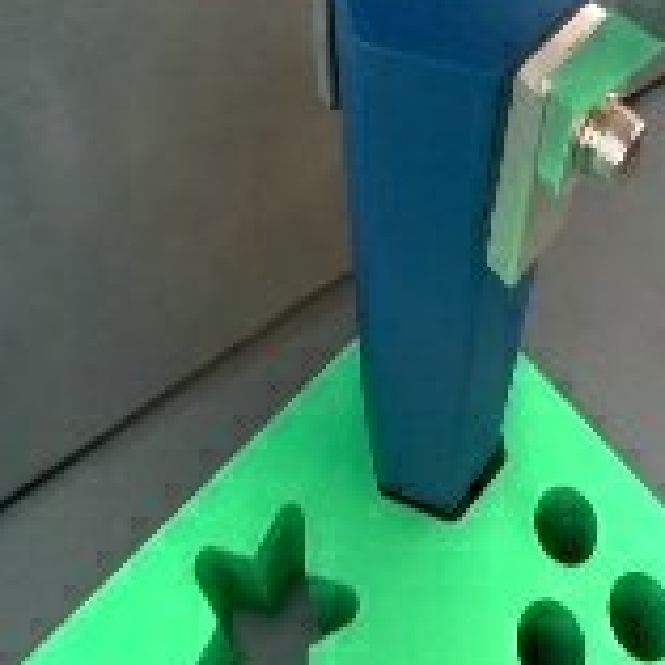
<question>The spot at pixel (82, 95) from the spot at pixel (446, 484), distance? Report lengths in mm. A rough figure will do. Tell me briefly.</question>
<answer>Straight line: 197 millimeters.</answer>
<question>Find the real distance, not the image one, between the spot at pixel (82, 332) and the spot at pixel (387, 256). Report lengths in mm. A rough figure will do. Tell me briefly.</question>
<answer>Looks like 191 millimeters.</answer>
<question>Pick the farther one: the spot at pixel (218, 569) or the spot at pixel (82, 332). Answer in a sentence.</question>
<answer>The spot at pixel (82, 332) is further.</answer>
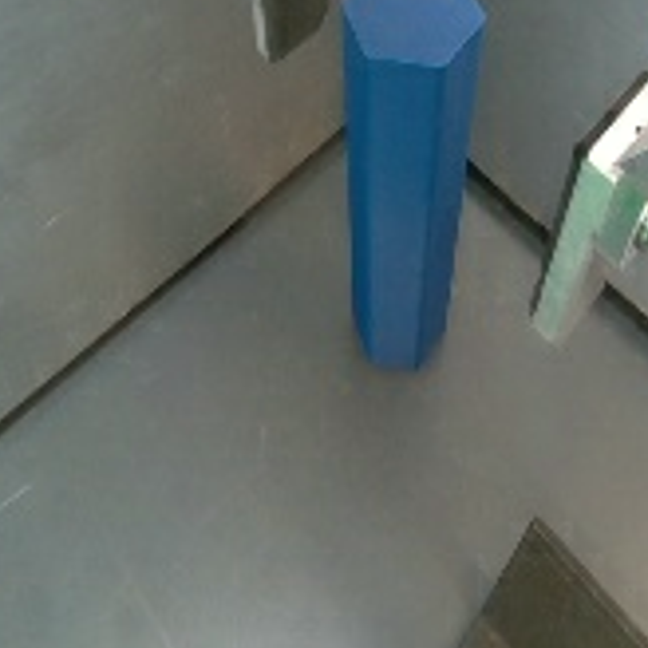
<question>The spot at pixel (353, 41) from the spot at pixel (424, 45), distance? Report lengths in mm. A rough figure will do. Tell me briefly.</question>
<answer>Straight line: 25 millimeters.</answer>
<question>Find the real distance, not the image one, between the spot at pixel (476, 523) and the spot at pixel (136, 1). Report lengths in mm. A rough figure will do. Tell me briefly.</question>
<answer>Looks like 263 millimeters.</answer>
<question>Pick the farther one: the spot at pixel (424, 45) or the spot at pixel (476, 523). Answer in a sentence.</question>
<answer>The spot at pixel (476, 523) is further.</answer>
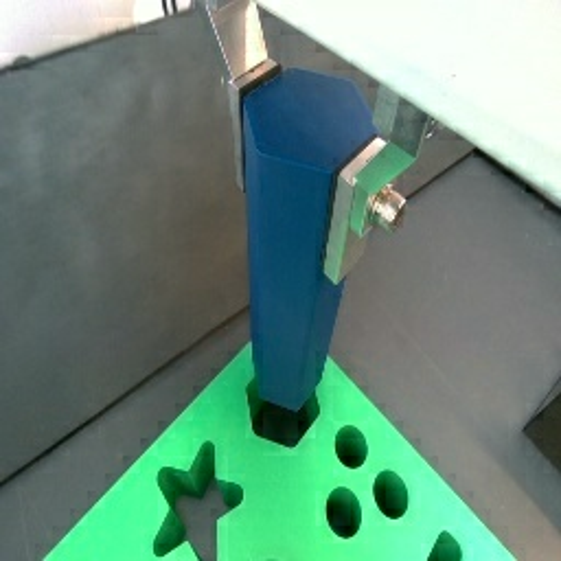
<question>The spot at pixel (29, 150) from the spot at pixel (108, 461), distance? Report lengths in mm. A rough figure will do. Tell me briefly.</question>
<answer>Straight line: 191 millimeters.</answer>
<question>Find the real distance, not the image one, between the spot at pixel (213, 456) and the spot at pixel (430, 285). Report lengths in mm. A rough figure will do. Tell me briefly.</question>
<answer>Looks like 253 millimeters.</answer>
<question>Pick the farther one: the spot at pixel (430, 285) or the spot at pixel (29, 150). Answer in a sentence.</question>
<answer>The spot at pixel (430, 285) is further.</answer>
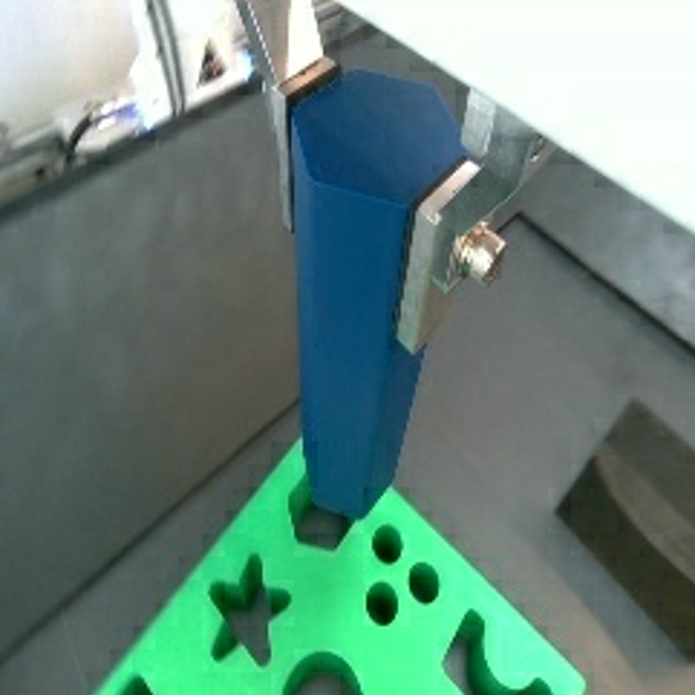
<question>The spot at pixel (7, 396) from the spot at pixel (566, 583), distance? Report lengths in mm. A rough figure will do. Tell me briefly.</question>
<answer>Straight line: 443 millimeters.</answer>
<question>Find the real distance, not the image one, between the spot at pixel (87, 148) and the spot at pixel (59, 226). Report lengths in mm. A rough figure will do. Tell me briefly.</question>
<answer>Looks like 309 millimeters.</answer>
<question>Pick the farther one: the spot at pixel (226, 15) or the spot at pixel (566, 583). Answer in a sentence.</question>
<answer>The spot at pixel (226, 15) is further.</answer>
